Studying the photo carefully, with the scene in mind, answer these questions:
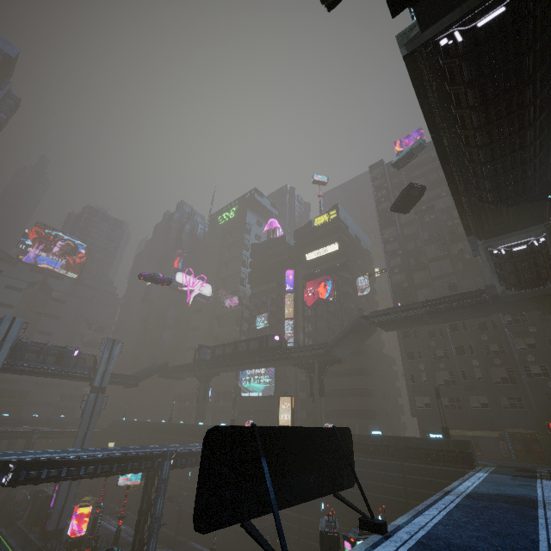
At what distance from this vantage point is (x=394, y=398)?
49781 millimetres

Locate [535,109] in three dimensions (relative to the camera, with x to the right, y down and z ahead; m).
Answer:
(11.96, -7.61, 12.66)

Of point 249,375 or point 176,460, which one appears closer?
point 176,460

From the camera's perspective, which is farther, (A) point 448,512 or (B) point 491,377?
(B) point 491,377

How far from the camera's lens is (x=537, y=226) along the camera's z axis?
22.5 meters

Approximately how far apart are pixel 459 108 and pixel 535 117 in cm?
364

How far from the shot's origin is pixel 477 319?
3628 centimetres

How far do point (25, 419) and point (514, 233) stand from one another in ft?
328

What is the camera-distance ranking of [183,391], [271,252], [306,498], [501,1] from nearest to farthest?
1. [306,498]
2. [501,1]
3. [271,252]
4. [183,391]

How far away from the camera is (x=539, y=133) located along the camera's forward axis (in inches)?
549

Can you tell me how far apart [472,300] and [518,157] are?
58.4 feet

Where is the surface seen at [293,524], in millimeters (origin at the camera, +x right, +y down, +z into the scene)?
(1957, 27635, 30547)

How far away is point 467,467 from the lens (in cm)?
2383

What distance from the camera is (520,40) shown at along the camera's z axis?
10.3 m

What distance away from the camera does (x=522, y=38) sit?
10.2 m

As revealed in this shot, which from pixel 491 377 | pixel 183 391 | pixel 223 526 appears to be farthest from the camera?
pixel 183 391

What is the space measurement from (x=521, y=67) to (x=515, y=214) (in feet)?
42.1

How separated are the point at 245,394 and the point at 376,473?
32.6 m

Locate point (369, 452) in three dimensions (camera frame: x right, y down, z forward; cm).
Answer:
(984, 1846, 2875)

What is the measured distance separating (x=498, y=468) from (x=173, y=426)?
48132 mm

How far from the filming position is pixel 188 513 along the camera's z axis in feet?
132

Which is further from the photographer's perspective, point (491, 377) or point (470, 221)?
point (491, 377)

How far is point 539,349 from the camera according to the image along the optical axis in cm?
3039
